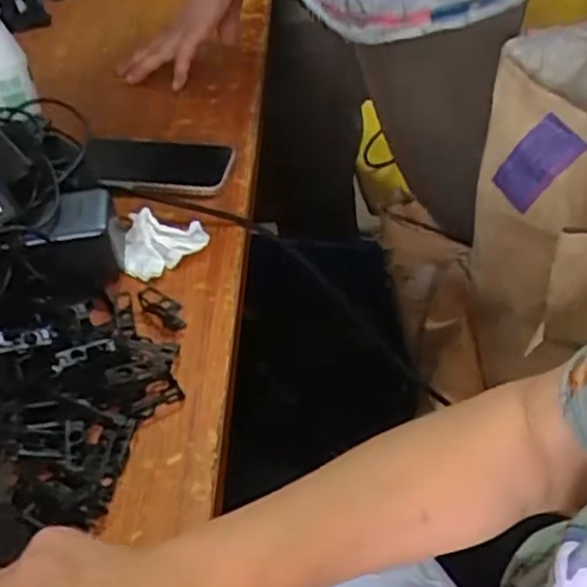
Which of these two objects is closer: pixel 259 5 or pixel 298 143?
pixel 259 5

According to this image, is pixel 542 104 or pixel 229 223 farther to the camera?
pixel 542 104

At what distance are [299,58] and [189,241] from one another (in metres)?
0.540

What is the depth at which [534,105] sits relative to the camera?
28.15 inches

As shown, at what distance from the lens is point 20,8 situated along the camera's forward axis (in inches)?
36.56

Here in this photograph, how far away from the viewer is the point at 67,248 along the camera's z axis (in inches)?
20.86

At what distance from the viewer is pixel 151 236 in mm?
580

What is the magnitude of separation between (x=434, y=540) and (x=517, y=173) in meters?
0.460

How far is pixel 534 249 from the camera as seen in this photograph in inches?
28.86

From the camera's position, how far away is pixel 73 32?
91.8 centimetres

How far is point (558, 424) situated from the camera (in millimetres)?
375

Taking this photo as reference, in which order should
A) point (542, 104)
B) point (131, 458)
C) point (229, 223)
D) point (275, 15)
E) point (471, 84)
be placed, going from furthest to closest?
1. point (275, 15)
2. point (471, 84)
3. point (542, 104)
4. point (229, 223)
5. point (131, 458)

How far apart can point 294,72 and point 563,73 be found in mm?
423

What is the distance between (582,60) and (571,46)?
0.064 feet

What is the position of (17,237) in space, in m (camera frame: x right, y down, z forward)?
(-0.197, -0.039, 0.516)

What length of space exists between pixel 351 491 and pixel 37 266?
29.1 centimetres

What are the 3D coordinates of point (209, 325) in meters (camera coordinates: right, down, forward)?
(-0.061, 0.023, 0.525)

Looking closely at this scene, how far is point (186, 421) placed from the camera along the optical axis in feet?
1.521

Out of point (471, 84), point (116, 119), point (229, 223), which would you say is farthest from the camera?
point (471, 84)

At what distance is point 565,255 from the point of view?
527mm

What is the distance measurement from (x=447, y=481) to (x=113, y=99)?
1.920 ft

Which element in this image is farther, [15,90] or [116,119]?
[116,119]

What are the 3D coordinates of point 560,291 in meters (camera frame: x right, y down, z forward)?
(0.206, -0.002, 0.551)
